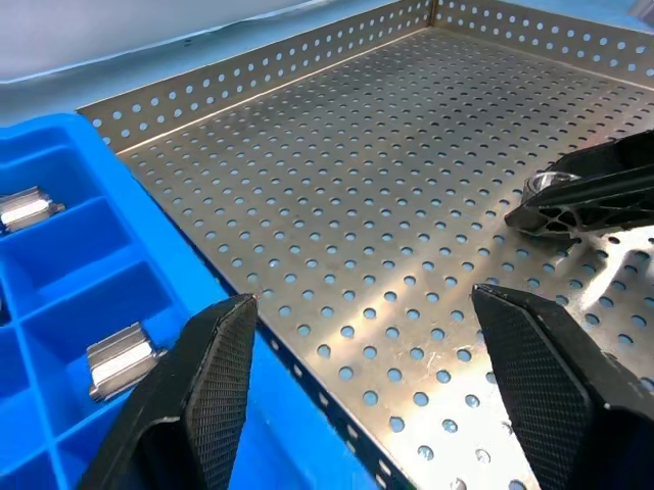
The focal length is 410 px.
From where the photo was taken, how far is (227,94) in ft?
1.195

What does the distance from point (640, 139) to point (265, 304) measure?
218 mm

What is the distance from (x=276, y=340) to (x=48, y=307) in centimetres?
9.9

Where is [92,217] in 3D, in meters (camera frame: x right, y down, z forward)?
(-0.126, -0.017, 0.216)

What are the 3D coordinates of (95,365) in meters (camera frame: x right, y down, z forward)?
(-0.087, 0.044, 0.150)

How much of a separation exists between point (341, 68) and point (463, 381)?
336 millimetres

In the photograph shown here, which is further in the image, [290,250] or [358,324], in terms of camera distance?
[290,250]

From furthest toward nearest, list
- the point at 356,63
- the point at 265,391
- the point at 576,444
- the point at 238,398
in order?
the point at 356,63 → the point at 265,391 → the point at 238,398 → the point at 576,444

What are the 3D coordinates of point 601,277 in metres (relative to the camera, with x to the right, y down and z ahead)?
(0.149, 0.015, 0.217)

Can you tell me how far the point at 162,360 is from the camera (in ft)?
0.237

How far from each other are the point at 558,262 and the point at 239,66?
0.301 metres

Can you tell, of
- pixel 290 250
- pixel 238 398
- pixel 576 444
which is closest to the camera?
pixel 576 444

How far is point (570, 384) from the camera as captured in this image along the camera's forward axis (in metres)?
0.064

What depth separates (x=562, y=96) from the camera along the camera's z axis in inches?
13.65

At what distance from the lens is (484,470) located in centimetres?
15.5

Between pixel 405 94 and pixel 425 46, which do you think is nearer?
pixel 405 94

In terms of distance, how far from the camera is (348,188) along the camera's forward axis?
0.281m

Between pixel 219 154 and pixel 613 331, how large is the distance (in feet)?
0.928

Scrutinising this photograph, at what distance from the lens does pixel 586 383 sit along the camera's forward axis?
62 mm

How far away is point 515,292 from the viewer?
91mm

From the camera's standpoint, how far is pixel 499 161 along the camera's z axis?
29.0 centimetres

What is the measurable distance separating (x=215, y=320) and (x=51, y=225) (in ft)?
0.538
